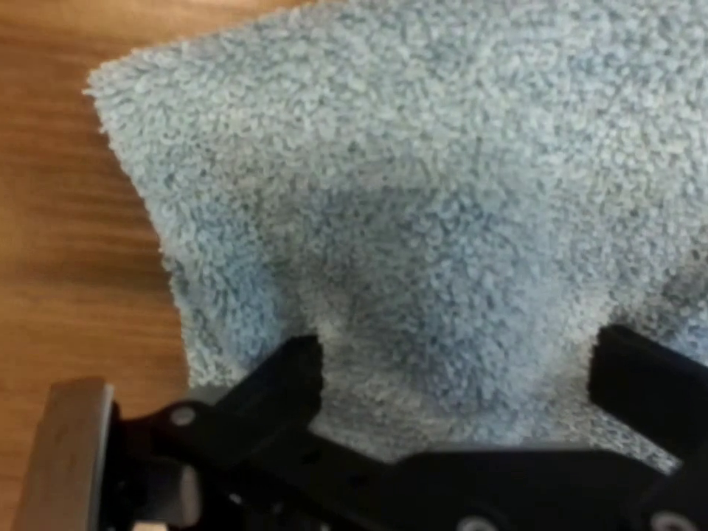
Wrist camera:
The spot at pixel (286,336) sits 5.4 inches from the camera.
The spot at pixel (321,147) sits 4.8 inches from the camera.
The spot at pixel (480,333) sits 5.3 inches from the camera.
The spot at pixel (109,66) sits 4.6 inches from the camera.
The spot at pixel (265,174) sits 4.9 inches from the camera.
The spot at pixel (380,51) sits 4.6 inches from the camera.
